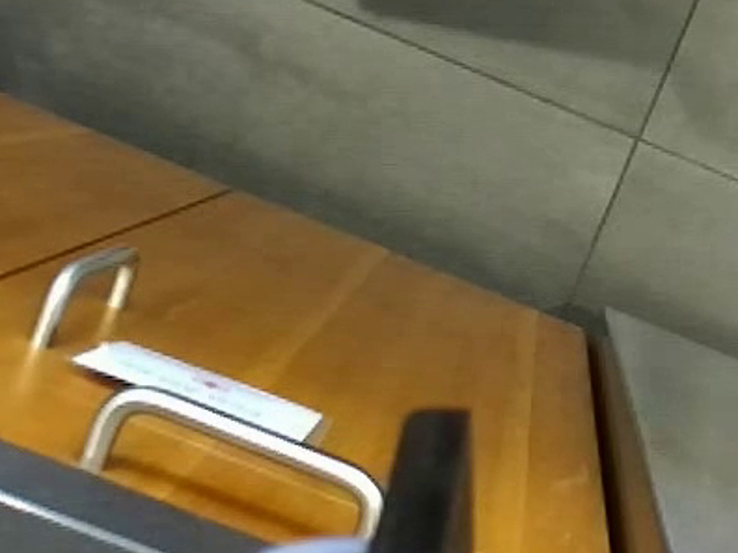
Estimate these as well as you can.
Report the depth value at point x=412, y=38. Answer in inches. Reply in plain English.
The depth of point x=412, y=38 is 42.5 inches.
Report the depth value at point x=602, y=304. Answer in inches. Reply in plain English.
The depth of point x=602, y=304 is 42.9 inches.
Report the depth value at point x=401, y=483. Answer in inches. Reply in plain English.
The depth of point x=401, y=483 is 5.4 inches.
